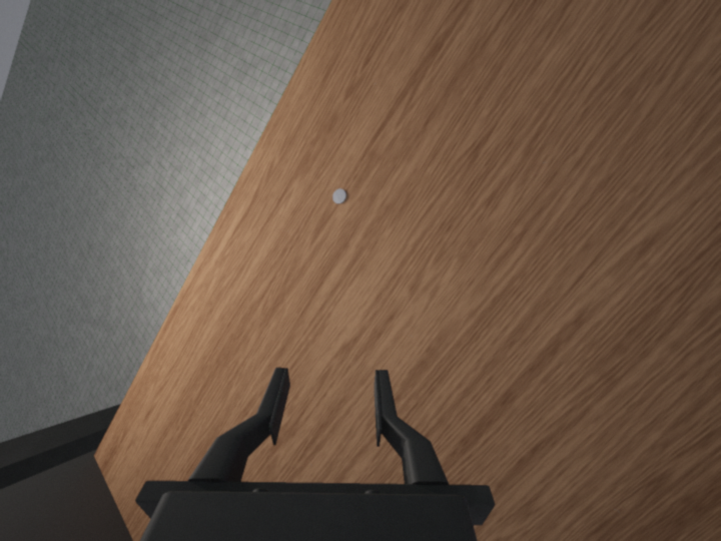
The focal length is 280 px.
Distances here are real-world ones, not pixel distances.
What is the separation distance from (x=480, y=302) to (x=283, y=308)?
0.272 m

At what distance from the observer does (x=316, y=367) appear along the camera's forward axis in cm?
39.3

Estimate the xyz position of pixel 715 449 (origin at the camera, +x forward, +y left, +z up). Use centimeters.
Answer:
(23.1, -29.2, -14.7)

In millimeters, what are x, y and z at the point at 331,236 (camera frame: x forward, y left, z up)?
(393, 40, 47)

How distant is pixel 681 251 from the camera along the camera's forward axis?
0.245 meters

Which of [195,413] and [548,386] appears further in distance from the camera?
[195,413]

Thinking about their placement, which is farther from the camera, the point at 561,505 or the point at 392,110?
the point at 392,110

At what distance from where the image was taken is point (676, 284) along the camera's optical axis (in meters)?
0.245

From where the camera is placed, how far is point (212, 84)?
1509 mm

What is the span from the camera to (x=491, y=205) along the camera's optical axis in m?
0.310

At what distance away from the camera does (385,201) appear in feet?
1.187

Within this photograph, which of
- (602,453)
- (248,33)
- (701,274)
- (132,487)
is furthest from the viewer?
(248,33)

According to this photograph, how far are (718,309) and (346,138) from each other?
0.414m

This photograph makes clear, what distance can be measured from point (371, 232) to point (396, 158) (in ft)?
0.325

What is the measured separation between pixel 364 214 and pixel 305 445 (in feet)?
1.084

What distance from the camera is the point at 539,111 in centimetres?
29.5

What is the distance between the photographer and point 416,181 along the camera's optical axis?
0.346 m
